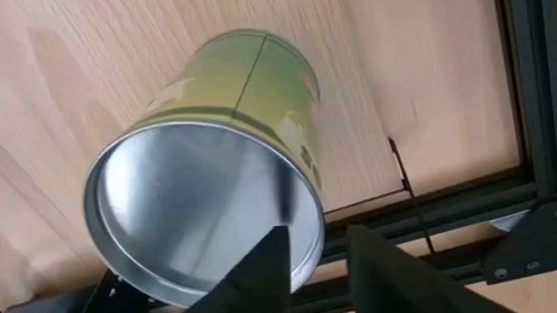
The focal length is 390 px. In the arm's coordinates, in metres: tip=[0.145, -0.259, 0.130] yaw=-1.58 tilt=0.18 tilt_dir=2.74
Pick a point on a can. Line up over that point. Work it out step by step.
Can: at (204, 178)
Going straight down, the gripper lands at: (318, 246)
Gap right in the picture ≈ -0.035 m
Gap up in the picture ≈ 0.012 m
Picture right, in the arm's axes = (cos(yaw), sin(yaw)) = (cos(-1.58), sin(-1.58)) = (-0.009, -1.000)
Picture up, in the arm's axes = (-sin(yaw), cos(yaw)) = (1.000, -0.009)
Move = gap right × picture right + gap up × picture up = -0.035 × (-0.009, -1.000) + 0.012 × (1.000, -0.009) = (0.012, 0.035) m
New position = tip + move = (0.145, -0.259) + (0.012, 0.035) = (0.157, -0.224) m
Distance to move = √(0.012² + 0.035²) = 0.037 m
Lined up to begin with (within 0.02 m)? 0.037 ≥ 0.02, so no
